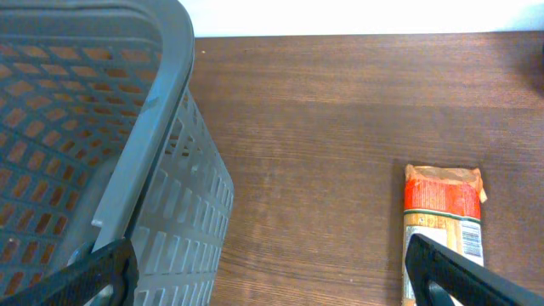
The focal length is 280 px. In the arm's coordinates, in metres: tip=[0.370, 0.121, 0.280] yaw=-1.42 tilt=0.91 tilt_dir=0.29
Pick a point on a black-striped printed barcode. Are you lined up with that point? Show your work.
Black-striped printed barcode: pixel (469, 229)
Going straight down, the gripper lands at: (310, 274)
Error right in the picture: about 0.187 m
Error up in the picture: about 0.048 m
Picture right, in the arm's axes = (cos(yaw), sin(yaw)) = (cos(-1.42), sin(-1.42)) = (0.150, -0.989)
Picture up, in the arm's axes = (-sin(yaw), cos(yaw)) = (0.989, 0.150)
Move = error right * picture right + error up * picture up = 0.187 * (0.150, -0.989) + 0.048 * (0.989, 0.150) = (0.076, -0.178) m
Goal = tip + move = (0.370, 0.121) + (0.076, -0.178) = (0.446, -0.057) m
Distance to move = sqrt(0.076^2 + (-0.178)^2) = 0.194 m
Lined up (within 0.02 m)? 0.194 >= 0.02, so no
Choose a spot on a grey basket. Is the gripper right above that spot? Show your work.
Grey basket: pixel (114, 128)
Going straight down, the gripper lands at: (310, 274)
Error right in the picture: about -0.260 m
Error up in the picture: about 0.184 m
Picture right, in the arm's axes = (cos(yaw), sin(yaw)) = (cos(-1.42), sin(-1.42)) = (0.150, -0.989)
Picture up, in the arm's axes = (-sin(yaw), cos(yaw)) = (0.989, 0.150)
Move = error right * picture right + error up * picture up = -0.260 * (0.150, -0.989) + 0.184 * (0.989, 0.150) = (0.143, 0.285) m
Goal = tip + move = (0.370, 0.121) + (0.143, 0.285) = (0.513, 0.406) m
Distance to move = sqrt(0.143^2 + 0.285^2) = 0.319 m
Lined up (within 0.02 m)? 0.319 >= 0.02, so no
